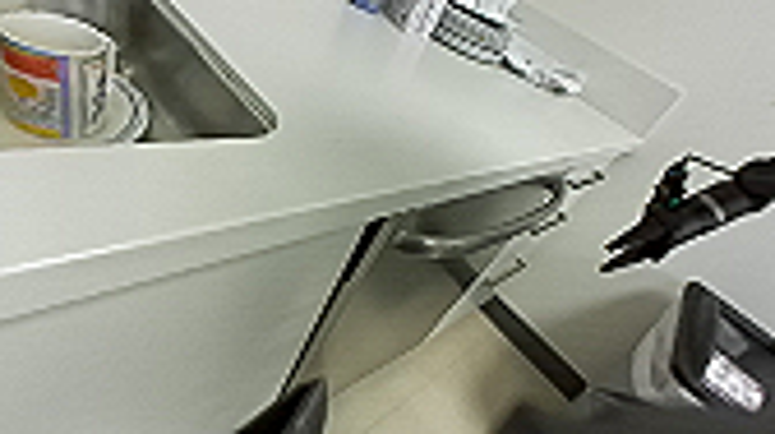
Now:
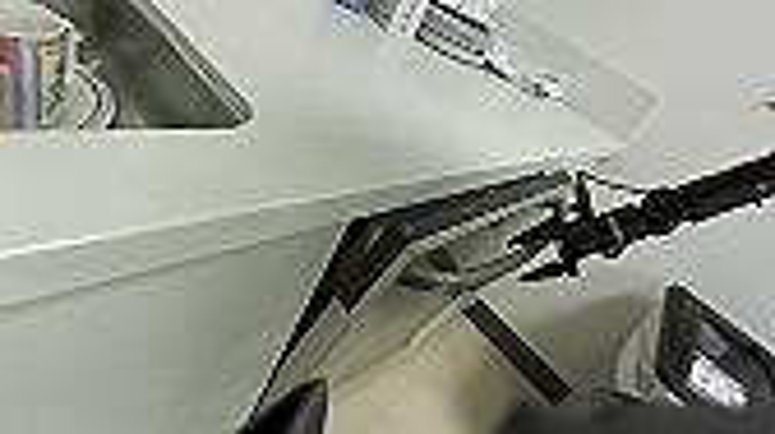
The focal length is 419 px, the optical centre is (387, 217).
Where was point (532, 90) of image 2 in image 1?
[549, 86]
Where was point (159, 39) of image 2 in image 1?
[187, 48]
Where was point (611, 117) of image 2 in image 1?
[629, 113]
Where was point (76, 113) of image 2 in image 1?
[114, 122]
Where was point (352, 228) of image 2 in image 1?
[370, 228]
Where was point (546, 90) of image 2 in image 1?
[563, 86]
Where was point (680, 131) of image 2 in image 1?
[701, 127]
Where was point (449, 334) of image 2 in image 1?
[466, 330]
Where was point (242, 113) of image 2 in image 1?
[268, 121]
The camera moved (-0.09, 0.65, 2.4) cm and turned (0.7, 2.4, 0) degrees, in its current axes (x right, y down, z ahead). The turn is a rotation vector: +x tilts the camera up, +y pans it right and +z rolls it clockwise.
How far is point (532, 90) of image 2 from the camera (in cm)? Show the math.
In image 1: (549, 86)
Lens distortion: small
Without the rotation = (549, 86) rotated by (-0.7, -2.4, 0) degrees = (529, 94)
Disparity in y = 94 − 90 = 4 px, too small to triangulate
Estimated depth ≈ 119.7 cm
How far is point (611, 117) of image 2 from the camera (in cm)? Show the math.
In image 1: (629, 113)
Lens distortion: small
Without the rotation = (629, 113) rotated by (-0.7, -2.4, 0) degrees = (605, 121)
Disparity in x = 605 − 611 = -6 px, too small to triangulate
Estimated depth ≈ 128.1 cm
